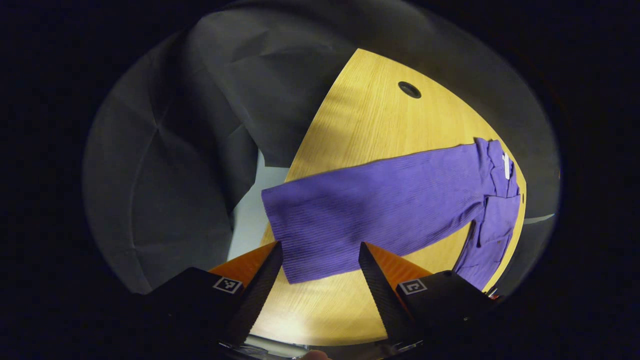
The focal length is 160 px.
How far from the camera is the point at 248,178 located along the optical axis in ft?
2.309

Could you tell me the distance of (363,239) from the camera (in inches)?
6.55

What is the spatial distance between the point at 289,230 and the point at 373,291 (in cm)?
10.7

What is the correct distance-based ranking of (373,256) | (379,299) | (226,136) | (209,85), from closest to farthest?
(379,299), (373,256), (209,85), (226,136)

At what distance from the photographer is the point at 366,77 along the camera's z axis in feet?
0.762

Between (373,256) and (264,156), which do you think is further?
(264,156)

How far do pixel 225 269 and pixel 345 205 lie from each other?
0.449 ft

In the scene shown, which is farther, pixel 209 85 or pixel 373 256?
pixel 209 85

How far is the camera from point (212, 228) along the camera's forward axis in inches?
18.46

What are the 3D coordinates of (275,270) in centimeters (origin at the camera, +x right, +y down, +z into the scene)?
(-3.8, 8.5, 11.7)

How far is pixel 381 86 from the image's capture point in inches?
9.01

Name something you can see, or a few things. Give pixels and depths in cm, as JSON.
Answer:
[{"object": "purple ribbed garment", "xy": [390, 205], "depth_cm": 17.9}]

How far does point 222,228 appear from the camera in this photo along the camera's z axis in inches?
21.42

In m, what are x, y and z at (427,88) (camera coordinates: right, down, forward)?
(0.262, -0.262, 0.250)

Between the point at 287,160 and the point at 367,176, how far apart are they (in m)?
0.576

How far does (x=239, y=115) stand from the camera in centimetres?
42.7

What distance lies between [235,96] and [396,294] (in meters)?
0.532

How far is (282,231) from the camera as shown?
159 mm
